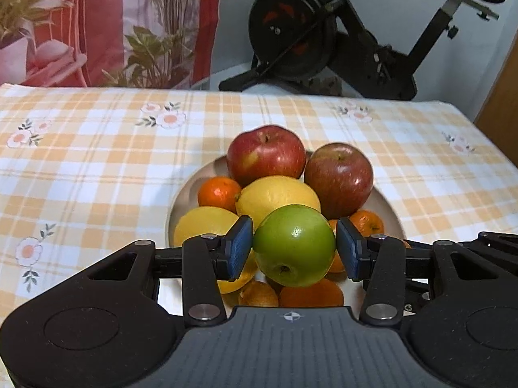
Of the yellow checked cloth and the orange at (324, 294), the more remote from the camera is the yellow checked cloth.
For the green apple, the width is 41 millimetres.
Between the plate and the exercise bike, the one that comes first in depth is the plate.
